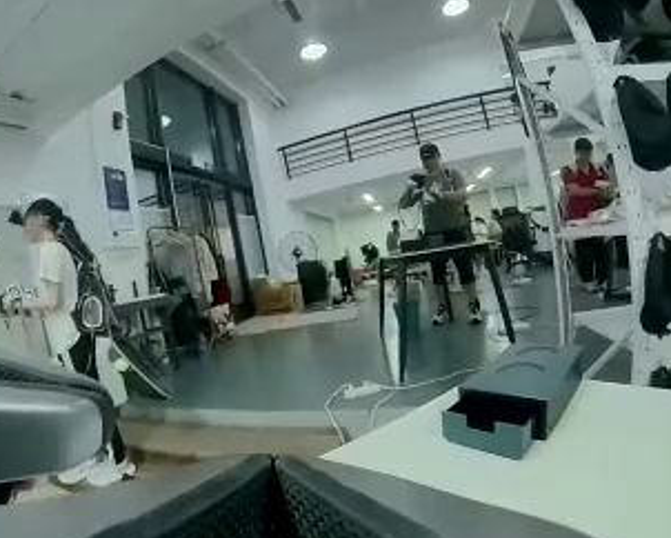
the teal box camera distance (m) = 0.48
distance camera to the point at (354, 403) (m) = 1.72
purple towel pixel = No purple towel in view
the point at (247, 359) distance from the point at (485, 436) (m) = 2.85
